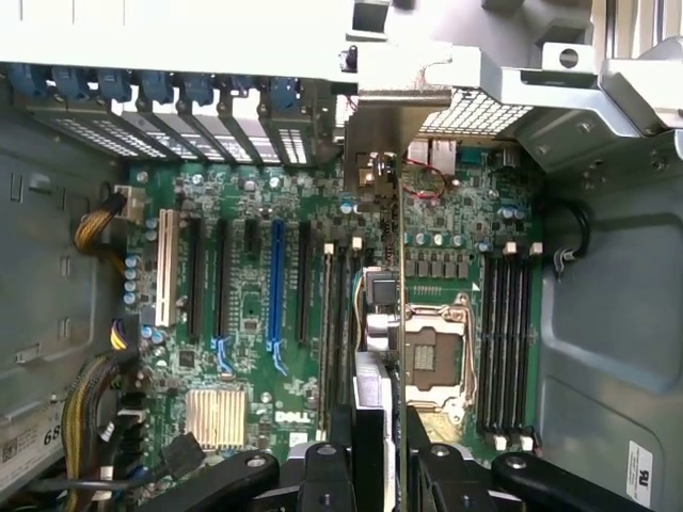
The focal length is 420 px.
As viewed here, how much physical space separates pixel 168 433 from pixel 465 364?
235 mm

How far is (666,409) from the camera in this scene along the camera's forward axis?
203 millimetres

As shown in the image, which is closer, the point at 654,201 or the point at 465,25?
the point at 654,201

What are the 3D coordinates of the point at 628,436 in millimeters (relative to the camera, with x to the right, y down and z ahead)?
(159, 97, 229)

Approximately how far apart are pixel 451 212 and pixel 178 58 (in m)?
0.223

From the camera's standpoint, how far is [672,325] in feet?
0.645

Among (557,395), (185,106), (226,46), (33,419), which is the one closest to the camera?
(226,46)

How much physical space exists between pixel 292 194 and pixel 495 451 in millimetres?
255

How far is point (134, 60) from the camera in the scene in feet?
0.557

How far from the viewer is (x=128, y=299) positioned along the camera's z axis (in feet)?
1.021

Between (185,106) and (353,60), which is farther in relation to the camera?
(185,106)

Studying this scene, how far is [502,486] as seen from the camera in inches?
3.59

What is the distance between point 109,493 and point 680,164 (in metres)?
0.371

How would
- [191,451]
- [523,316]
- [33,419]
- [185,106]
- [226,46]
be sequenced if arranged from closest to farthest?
[226,46]
[185,106]
[33,419]
[191,451]
[523,316]

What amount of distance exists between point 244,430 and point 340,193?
19.7 cm

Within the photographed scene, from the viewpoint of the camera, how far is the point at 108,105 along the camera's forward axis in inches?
8.26

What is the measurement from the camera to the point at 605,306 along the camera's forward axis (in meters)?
0.257

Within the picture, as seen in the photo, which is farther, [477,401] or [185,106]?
[477,401]

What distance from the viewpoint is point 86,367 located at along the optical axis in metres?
0.243

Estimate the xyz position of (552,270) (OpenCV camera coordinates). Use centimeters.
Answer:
(16.2, 0.7, 32.0)

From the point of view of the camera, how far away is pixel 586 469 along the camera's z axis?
10.42 inches

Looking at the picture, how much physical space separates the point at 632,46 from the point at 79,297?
0.471m

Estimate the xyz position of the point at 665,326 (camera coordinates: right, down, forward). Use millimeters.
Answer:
(159, 32, 203)
